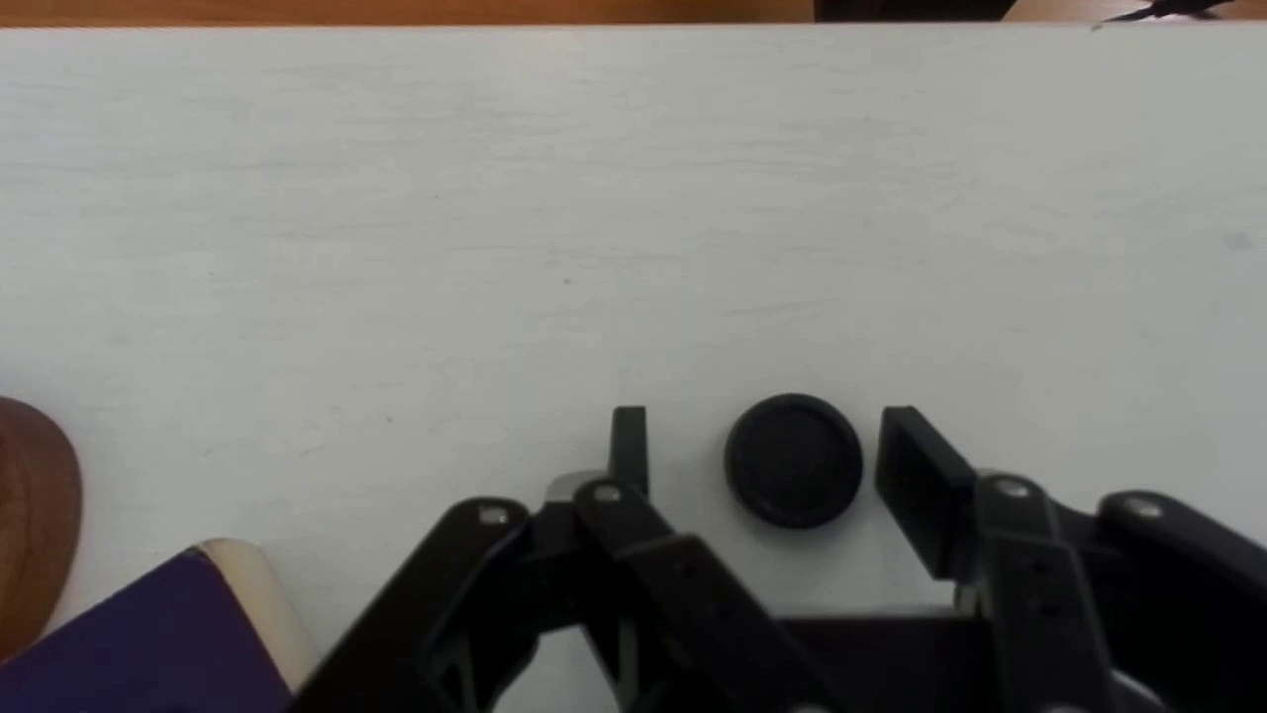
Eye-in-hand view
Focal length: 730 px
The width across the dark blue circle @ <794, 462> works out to 3.2 centimetres.
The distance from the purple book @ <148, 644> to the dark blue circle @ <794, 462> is 13.2 centimetres.
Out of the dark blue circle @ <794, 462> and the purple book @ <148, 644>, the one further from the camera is the dark blue circle.
